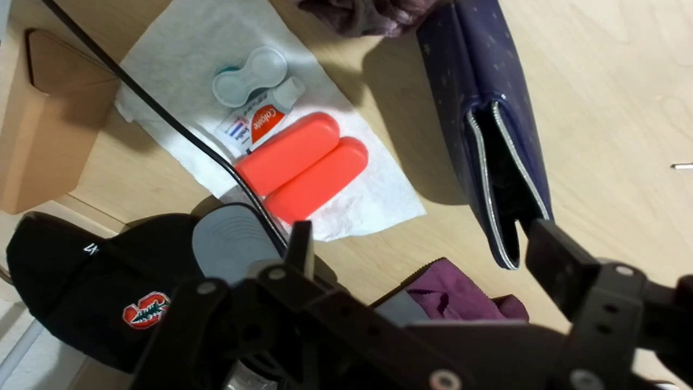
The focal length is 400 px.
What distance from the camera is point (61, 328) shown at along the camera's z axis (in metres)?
0.397

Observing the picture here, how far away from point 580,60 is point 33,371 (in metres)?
0.713

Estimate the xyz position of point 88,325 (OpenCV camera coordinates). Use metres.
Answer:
(-0.270, 0.133, 0.412)

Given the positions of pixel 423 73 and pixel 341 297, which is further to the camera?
pixel 423 73

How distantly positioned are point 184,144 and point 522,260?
0.367m

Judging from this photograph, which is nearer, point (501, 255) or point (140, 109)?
point (501, 255)

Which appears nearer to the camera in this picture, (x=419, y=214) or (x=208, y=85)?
(x=208, y=85)

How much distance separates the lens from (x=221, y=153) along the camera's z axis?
1.225 feet

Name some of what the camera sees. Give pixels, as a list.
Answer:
- black cable (162, 111)

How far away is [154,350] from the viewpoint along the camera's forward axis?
0.085 meters

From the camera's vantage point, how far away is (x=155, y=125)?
36.2cm

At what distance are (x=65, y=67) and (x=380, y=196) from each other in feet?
0.925

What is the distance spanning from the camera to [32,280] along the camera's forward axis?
40.6cm

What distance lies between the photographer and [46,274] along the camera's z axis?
412mm

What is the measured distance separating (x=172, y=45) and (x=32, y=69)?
0.319 ft

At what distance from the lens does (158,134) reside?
0.369 metres

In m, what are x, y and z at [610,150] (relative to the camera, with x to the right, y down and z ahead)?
(0.227, -0.040, 0.345)

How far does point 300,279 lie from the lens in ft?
0.371
